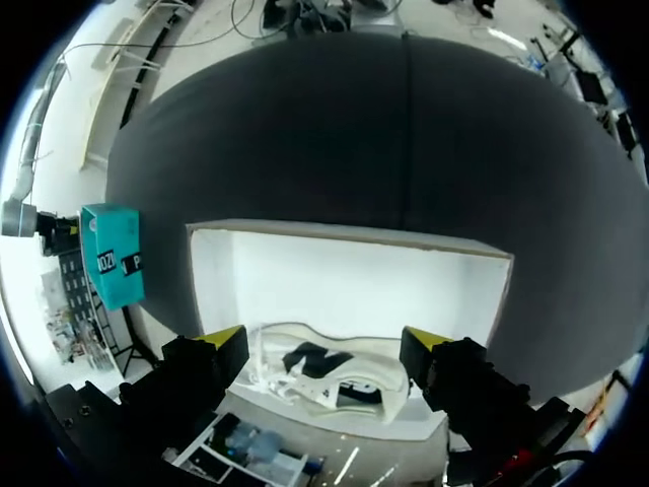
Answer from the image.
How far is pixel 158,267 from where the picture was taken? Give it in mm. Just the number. 450
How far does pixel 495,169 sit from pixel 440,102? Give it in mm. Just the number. 120
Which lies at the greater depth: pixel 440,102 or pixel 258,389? pixel 258,389
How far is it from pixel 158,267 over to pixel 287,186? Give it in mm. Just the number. 444
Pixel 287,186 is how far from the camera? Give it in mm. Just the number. 302
